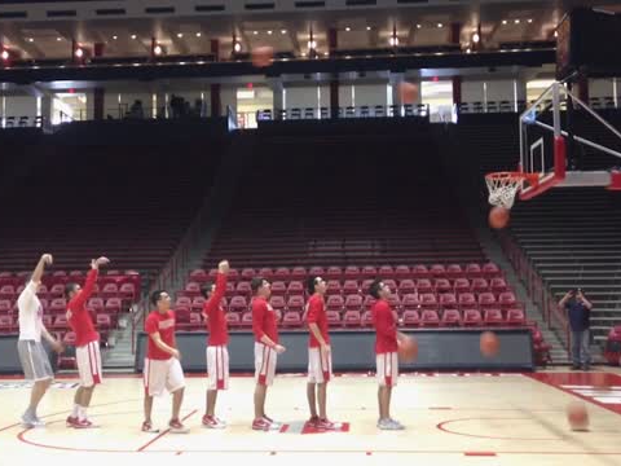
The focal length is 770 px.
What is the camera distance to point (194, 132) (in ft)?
95.5

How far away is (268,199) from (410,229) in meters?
4.98

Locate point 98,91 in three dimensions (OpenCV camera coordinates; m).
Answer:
(-9.08, -6.08, 32.53)

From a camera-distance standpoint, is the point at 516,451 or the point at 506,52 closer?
the point at 516,451

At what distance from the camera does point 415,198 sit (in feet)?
78.6

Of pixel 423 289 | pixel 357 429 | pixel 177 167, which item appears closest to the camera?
pixel 357 429

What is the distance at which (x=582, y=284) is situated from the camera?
61.3 feet

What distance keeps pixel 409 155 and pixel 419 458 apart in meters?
20.7

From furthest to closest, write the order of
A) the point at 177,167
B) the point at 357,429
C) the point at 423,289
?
1. the point at 177,167
2. the point at 423,289
3. the point at 357,429

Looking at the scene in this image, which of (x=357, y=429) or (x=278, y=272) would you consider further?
(x=278, y=272)

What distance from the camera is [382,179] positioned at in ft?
83.6

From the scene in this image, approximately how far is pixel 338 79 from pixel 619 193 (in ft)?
38.9

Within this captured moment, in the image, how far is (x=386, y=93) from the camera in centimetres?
3310

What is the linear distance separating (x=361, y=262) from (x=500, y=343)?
18.4 ft

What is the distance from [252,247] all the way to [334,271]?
3393mm

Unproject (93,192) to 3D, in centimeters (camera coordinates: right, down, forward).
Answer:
(-721, -136, 2522)

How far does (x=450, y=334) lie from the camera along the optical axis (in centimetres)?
1498

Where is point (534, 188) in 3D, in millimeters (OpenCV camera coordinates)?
(2772, -552, 9640)

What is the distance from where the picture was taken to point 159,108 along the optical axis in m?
31.8

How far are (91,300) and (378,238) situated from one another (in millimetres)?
8006

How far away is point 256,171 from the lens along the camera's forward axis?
26.5 metres

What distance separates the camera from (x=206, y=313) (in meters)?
8.74
